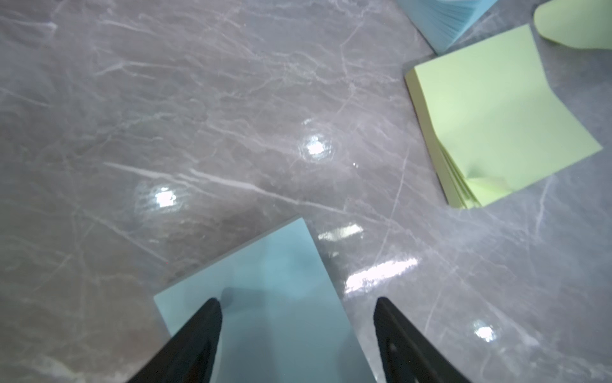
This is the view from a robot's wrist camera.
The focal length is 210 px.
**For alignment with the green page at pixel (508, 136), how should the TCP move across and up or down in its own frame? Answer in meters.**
Right 0.112m, then up 0.060m.

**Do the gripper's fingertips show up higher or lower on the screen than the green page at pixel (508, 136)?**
Lower.

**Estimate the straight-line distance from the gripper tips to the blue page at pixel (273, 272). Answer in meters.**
0.020m.

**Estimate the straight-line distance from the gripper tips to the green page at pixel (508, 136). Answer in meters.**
0.137m.

